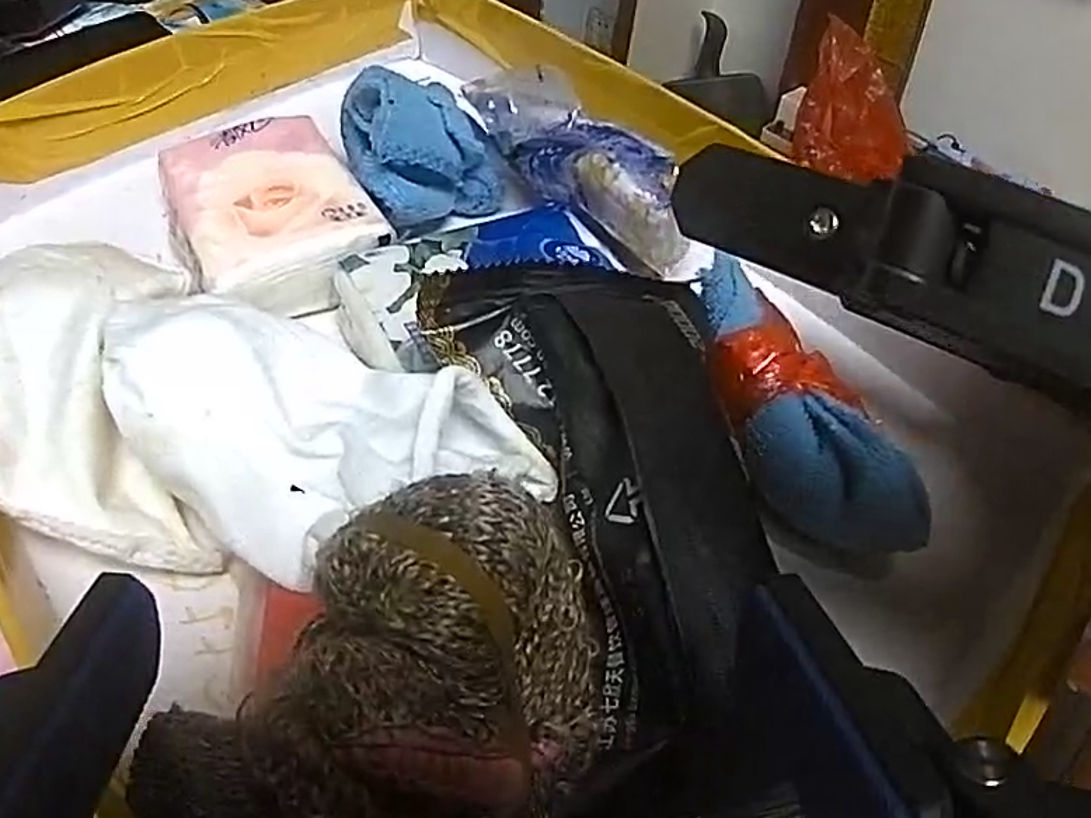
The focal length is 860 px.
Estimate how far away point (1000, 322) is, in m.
0.091
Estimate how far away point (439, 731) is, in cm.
10.2
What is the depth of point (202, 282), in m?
0.235
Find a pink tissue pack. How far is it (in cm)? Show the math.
Pixel: (262, 205)
Edge pixels: (184, 251), (360, 189)
Size in pixels = √((360 − 184)² + (251 − 189)²) = 187 px
Real size ≈ 5.5 cm
Distance from the camera = focal length × real size / size in pixels = 860 × 5.5 / 187 = 25.3 cm
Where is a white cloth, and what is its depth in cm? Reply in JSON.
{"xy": [271, 432], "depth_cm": 18.1}
